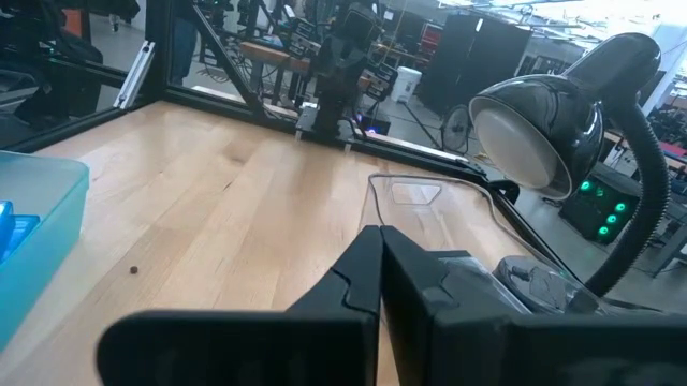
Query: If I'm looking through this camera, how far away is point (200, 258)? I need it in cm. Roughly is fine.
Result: 33
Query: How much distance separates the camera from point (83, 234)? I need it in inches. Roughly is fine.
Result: 13
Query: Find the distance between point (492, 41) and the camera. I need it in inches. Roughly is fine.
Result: 159
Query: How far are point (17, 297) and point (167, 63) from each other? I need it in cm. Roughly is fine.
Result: 58
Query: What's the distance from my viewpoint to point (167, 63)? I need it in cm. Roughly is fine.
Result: 68
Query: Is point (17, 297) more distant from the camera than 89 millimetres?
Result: Yes
